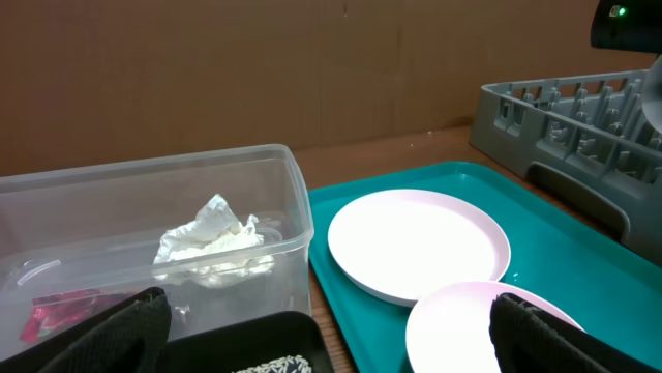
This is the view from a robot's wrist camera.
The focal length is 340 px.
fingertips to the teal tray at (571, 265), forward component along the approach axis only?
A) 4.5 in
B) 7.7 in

B

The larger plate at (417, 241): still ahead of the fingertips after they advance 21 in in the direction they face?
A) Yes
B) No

B

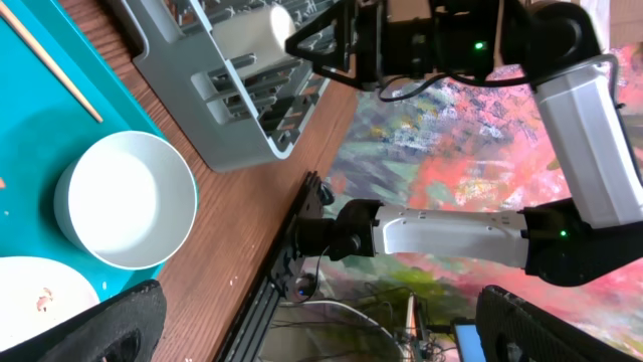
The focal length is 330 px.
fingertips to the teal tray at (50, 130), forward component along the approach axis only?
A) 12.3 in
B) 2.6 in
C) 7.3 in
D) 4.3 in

C

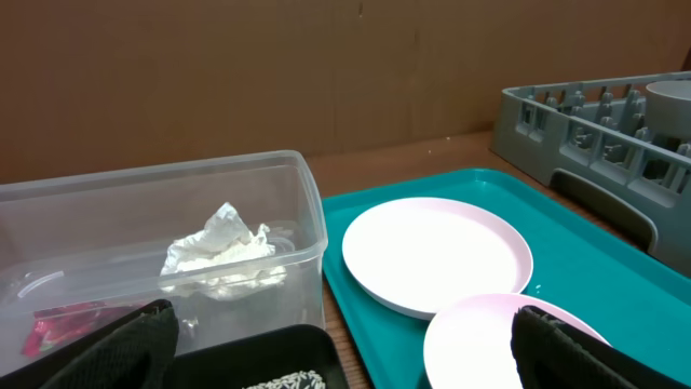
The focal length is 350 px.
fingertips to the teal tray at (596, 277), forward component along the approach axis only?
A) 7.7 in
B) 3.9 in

A

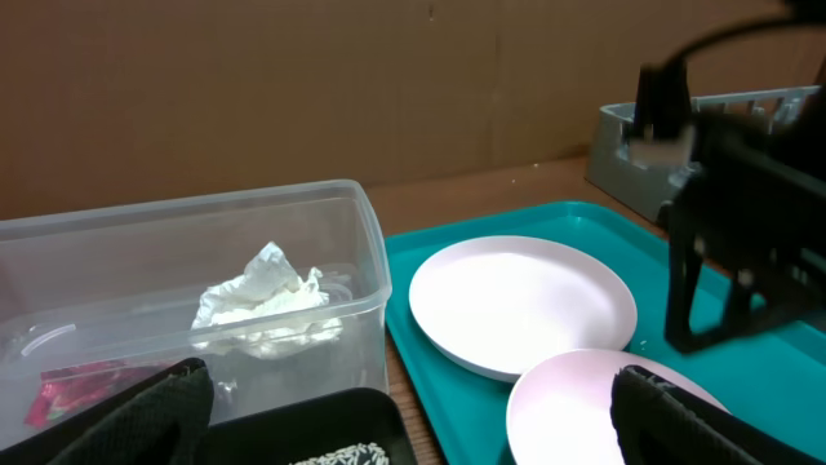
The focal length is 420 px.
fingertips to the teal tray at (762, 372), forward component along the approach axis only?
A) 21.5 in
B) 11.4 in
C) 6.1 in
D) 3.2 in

C

